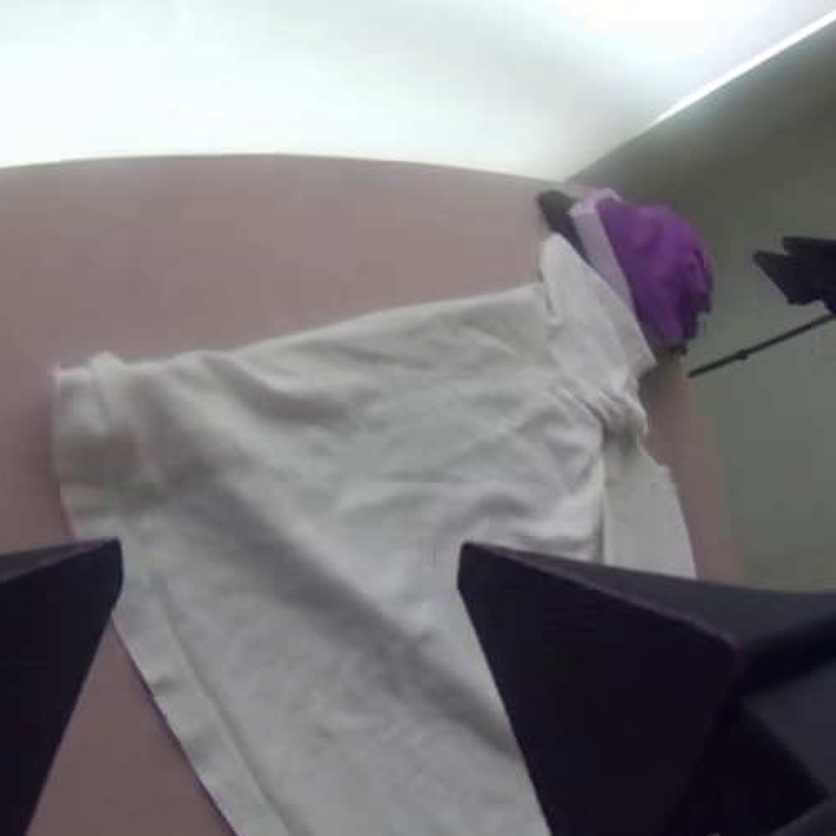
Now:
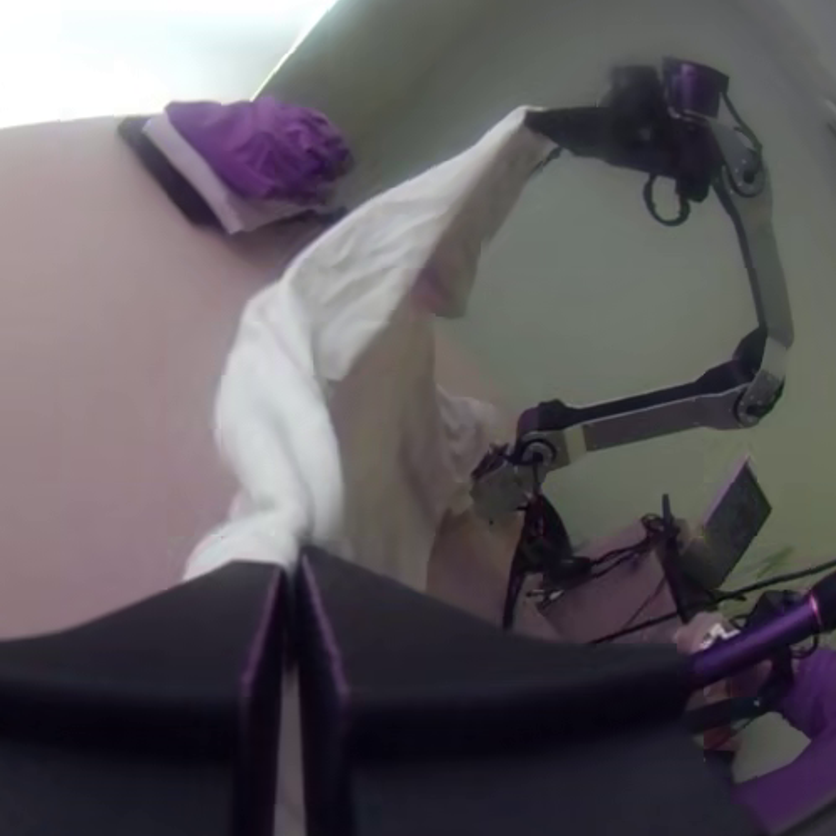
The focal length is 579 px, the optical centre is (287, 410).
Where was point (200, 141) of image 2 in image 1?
[626, 257]
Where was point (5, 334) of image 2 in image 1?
[478, 469]
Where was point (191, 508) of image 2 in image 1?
hidden
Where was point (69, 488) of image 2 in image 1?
hidden
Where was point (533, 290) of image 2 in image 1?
[763, 424]
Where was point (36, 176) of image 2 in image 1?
[487, 249]
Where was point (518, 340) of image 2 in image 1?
[732, 466]
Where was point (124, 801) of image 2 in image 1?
on the gripper
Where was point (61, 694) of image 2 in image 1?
on the gripper
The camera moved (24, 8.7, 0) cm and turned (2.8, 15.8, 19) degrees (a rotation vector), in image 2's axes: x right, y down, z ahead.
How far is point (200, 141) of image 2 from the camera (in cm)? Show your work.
Match in image 1: (626, 257)
Lens distortion: too large to triangulate
Estimated depth ≈ 60.4 cm
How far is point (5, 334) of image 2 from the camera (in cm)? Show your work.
Match in image 1: (478, 469)
Lens distortion: too large to triangulate
Estimated depth ≈ 38.8 cm
